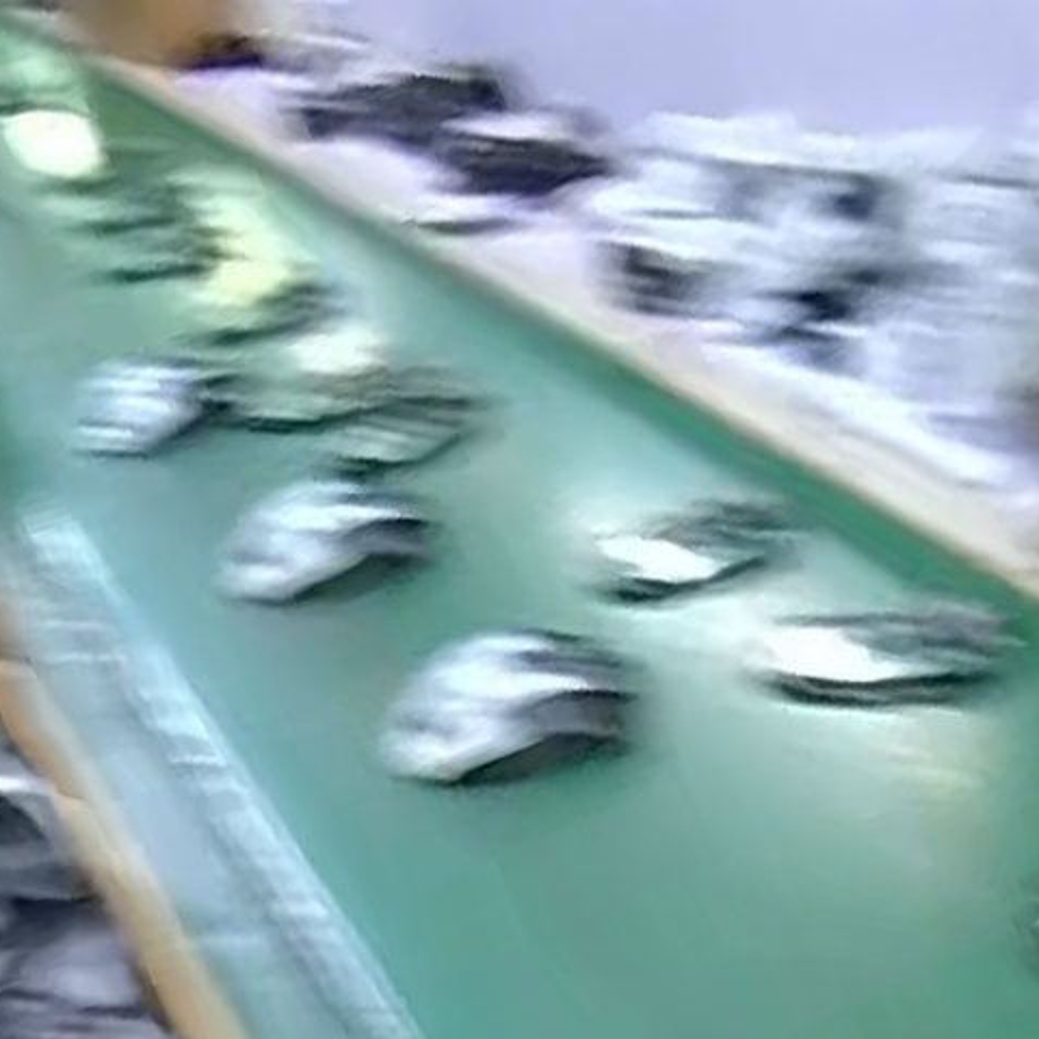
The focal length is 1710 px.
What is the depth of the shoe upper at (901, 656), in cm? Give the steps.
Edge pixels: (755, 663), (1019, 648)
Physical size ≈ 12.6 cm
Apparent size = √((1019 − 755)² + (663 − 648)²) = 264 px
Depth = focal length × physical size ÷ apparent size = 1710 × 12.6 ÷ 264 = 81.6 cm
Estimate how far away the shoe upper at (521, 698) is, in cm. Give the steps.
Edge pixels: (381, 723), (636, 697)
Physical size ≈ 11.7 cm
Apparent size = √((636 − 381)² + (723 − 697)²) = 256 px
Depth = focal length × physical size ÷ apparent size = 1710 × 11.7 ÷ 256 = 78.2 cm
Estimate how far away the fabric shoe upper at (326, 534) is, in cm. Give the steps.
Edge pixels: (218, 575), (424, 506)
Physical size ≈ 11.8 cm
Apparent size = √((424 − 218)² + (575 − 506)²) = 217 px
Depth = focal length × physical size ÷ apparent size = 1710 × 11.8 ÷ 217 = 93.0 cm
